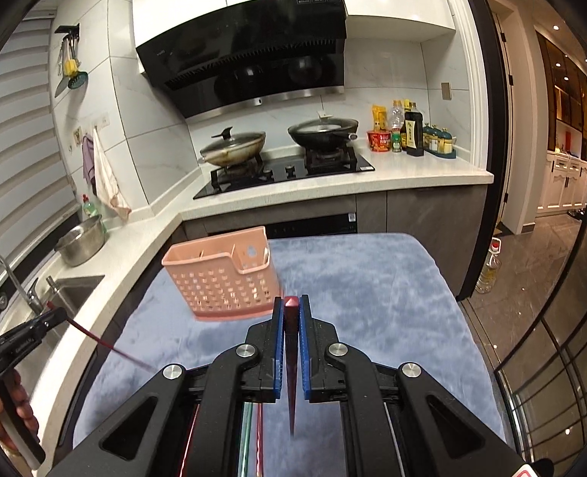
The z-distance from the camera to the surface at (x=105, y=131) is 66.0 cm.
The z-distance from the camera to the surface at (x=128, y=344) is 38.4 cm.
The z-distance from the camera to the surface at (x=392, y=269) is 44.2 cm.
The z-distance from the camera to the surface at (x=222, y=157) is 93.6 cm.
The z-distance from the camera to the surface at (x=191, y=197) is 97.8 cm.
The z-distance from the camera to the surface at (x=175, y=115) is 105.9 cm.
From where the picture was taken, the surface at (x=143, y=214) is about 85.5 cm away.
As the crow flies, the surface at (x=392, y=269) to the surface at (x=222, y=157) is 81.4 cm.
